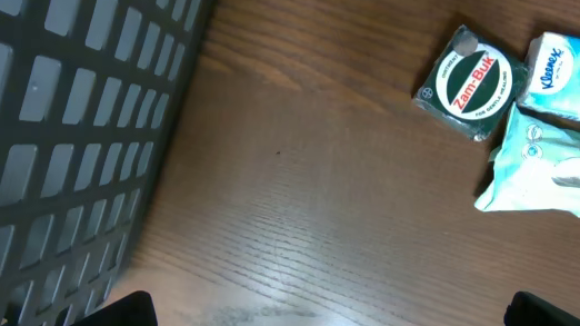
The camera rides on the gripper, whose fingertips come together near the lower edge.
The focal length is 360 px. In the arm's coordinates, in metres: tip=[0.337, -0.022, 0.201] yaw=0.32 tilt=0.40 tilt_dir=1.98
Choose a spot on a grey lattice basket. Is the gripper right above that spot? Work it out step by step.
Grey lattice basket: at (83, 48)
Where the gripper would land: (334, 211)
Offset right in the picture ≈ -0.108 m
Offset up in the picture ≈ 0.087 m
Picture right, in the arm's axes = (cos(yaw), sin(yaw)) = (cos(0.32), sin(0.32)) = (0.949, 0.315)
Picture up, in the arm's axes = (-sin(yaw), cos(yaw)) = (-0.315, 0.949)
Move = offset right * picture right + offset up * picture up = -0.108 * (0.949, 0.315) + 0.087 * (-0.315, 0.949) = (-0.130, 0.049) m
New position = tip + move = (0.337, -0.022) + (-0.130, 0.049) = (0.207, 0.027) m
Length of the move = sqrt((-0.130)^2 + 0.049^2) = 0.139 m
Lined up (within 0.02 m)? 0.139 >= 0.02, so no
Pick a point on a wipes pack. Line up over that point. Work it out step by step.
Wipes pack: at (570, 170)
Where the gripper would land: (334, 211)
Offset right in the picture ≈ 0.170 m
Offset up in the picture ≈ 0.037 m
Picture right, in the arm's axes = (cos(yaw), sin(yaw)) = (cos(0.32), sin(0.32)) = (0.949, 0.315)
Picture up, in the arm's axes = (-sin(yaw), cos(yaw)) = (-0.315, 0.949)
Move = offset right * picture right + offset up * picture up = 0.170 * (0.949, 0.315) + 0.037 * (-0.315, 0.949) = (0.150, 0.089) m
New position = tip + move = (0.337, -0.022) + (0.150, 0.089) = (0.487, 0.067) m
Length of the move = sqrt(0.150^2 + 0.089^2) = 0.174 m
Lined up before moving (within 0.02 m)? 0.174 >= 0.02, so no
